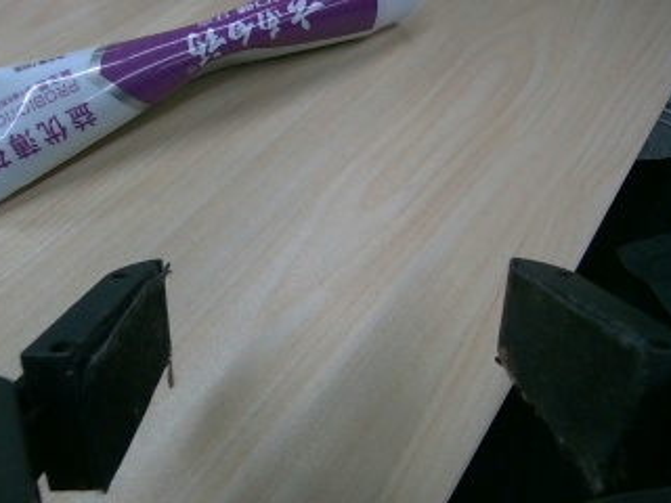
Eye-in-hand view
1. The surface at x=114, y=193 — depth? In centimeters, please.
15.2 centimeters
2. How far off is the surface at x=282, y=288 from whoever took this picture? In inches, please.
5.5 inches
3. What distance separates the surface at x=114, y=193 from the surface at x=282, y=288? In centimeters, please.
6.9 centimeters
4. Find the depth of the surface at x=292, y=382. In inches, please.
4.9 inches
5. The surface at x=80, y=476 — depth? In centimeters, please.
6.4 centimeters
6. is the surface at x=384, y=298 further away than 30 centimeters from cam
No
